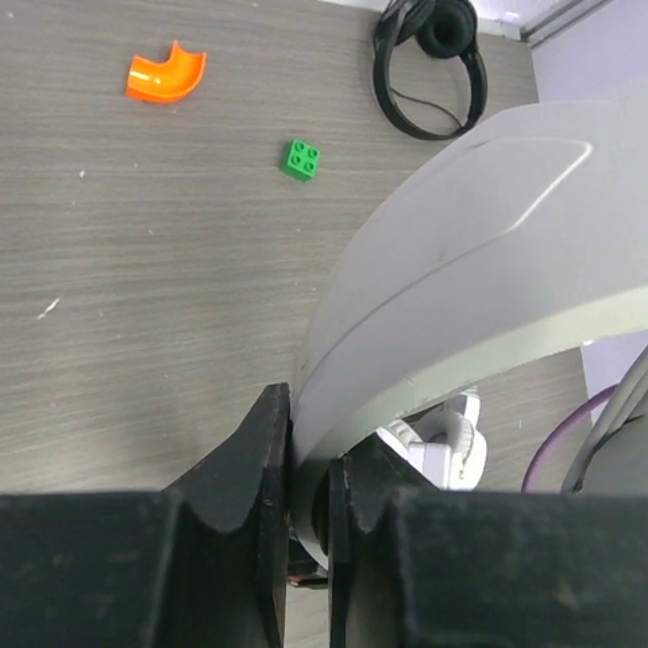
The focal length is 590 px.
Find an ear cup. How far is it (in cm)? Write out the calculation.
Location: (444, 34)
Endpoints: (417, 29), (475, 29)
Size in the image = 475 - 417 = 58 px
Physical size ≈ 6.9 cm
Depth = focal length × physical size / size in the image = 590 × 6.9 / 58 = 70.2 cm
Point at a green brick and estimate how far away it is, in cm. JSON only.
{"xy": [301, 154], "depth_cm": 60.7}
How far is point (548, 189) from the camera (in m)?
0.080
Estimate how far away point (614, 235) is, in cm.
7.1
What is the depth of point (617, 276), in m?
0.069
